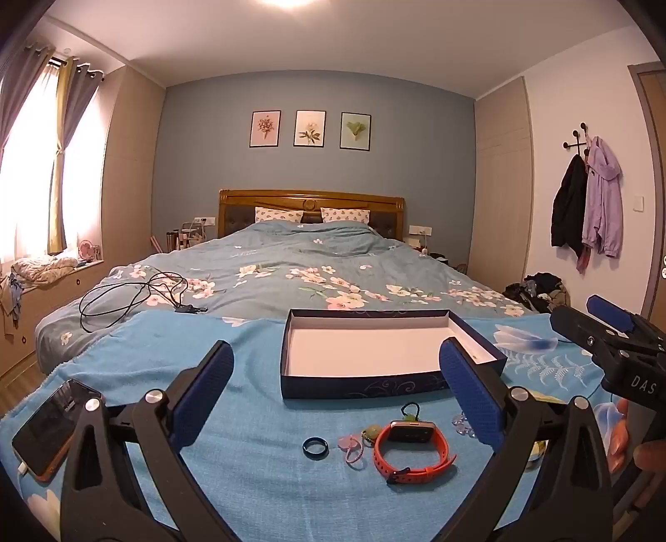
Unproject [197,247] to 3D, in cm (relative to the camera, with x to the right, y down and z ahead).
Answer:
(-84.6, -13.0, 141.1)

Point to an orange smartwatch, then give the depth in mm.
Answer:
(409, 448), 187 mm

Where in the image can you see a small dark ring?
(315, 448)

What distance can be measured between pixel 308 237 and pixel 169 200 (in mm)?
1732

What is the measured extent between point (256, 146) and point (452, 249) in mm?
2338

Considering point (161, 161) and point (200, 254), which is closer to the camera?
point (200, 254)

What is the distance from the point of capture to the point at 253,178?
233.3cm

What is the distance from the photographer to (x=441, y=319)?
453 mm

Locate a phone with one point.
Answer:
(46,425)

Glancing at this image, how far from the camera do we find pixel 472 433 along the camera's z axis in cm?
19.2

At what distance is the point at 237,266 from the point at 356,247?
0.99m

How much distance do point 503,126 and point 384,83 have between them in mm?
1302

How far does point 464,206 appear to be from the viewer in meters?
2.51

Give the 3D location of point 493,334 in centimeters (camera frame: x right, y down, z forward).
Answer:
(30.1, 12.6, 41.3)

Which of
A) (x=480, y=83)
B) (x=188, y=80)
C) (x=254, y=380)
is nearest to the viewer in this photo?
(x=254, y=380)

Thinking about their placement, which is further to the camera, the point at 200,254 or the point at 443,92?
the point at 443,92

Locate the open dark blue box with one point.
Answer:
[366, 385]

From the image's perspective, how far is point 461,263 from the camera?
8.740 feet

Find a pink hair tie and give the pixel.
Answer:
[353, 450]

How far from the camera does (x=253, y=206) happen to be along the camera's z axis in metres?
2.30

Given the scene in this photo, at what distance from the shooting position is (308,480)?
0.15m

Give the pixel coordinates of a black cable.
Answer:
[137, 296]

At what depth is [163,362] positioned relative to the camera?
265 millimetres
